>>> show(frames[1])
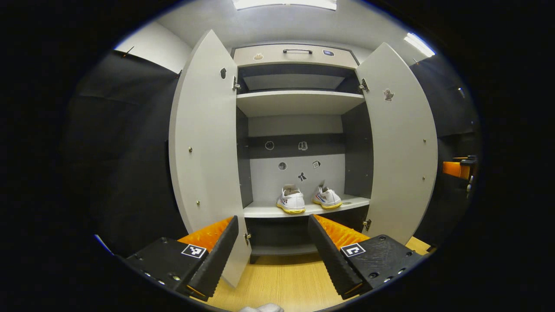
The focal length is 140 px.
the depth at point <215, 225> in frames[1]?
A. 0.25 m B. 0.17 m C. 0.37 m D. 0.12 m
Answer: D.
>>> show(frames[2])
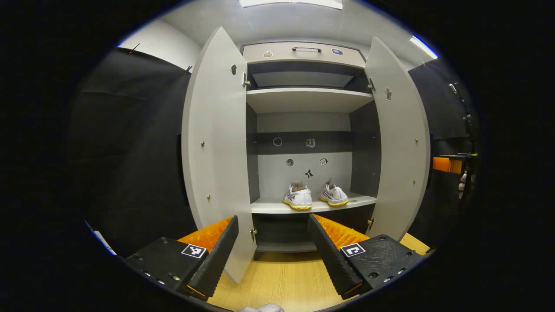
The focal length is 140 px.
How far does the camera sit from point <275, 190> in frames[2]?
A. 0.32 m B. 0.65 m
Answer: B.
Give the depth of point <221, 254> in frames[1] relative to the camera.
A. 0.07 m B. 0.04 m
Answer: A.
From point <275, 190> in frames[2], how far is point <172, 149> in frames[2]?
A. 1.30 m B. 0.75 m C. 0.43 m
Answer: B.
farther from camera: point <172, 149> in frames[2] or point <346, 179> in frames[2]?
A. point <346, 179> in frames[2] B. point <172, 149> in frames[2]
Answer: B.
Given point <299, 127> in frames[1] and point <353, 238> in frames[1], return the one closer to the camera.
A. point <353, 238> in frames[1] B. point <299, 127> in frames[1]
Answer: A.
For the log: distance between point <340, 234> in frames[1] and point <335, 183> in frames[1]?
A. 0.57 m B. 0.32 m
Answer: A.
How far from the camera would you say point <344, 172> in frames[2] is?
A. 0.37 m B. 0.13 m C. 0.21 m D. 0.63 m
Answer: D.
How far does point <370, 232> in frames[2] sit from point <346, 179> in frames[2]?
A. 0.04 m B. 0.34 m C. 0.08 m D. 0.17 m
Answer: B.
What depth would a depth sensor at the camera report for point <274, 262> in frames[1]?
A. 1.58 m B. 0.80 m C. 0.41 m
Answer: C.
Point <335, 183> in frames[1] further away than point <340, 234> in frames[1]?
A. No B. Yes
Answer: B.
